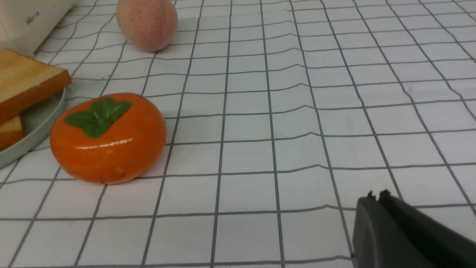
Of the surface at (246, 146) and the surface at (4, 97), the surface at (4, 97) is higher.
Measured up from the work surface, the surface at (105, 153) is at 4.6 cm.
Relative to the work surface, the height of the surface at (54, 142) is 4.9 cm.
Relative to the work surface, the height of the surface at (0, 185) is 0.0 cm.
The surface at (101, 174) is 3.0 cm above the work surface.
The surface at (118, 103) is 5.6 cm above the work surface.
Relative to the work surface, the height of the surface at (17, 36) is 4.4 cm.
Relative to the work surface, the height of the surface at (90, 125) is 5.6 cm.
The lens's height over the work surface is 21.2 cm.
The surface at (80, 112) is 5.5 cm above the work surface.
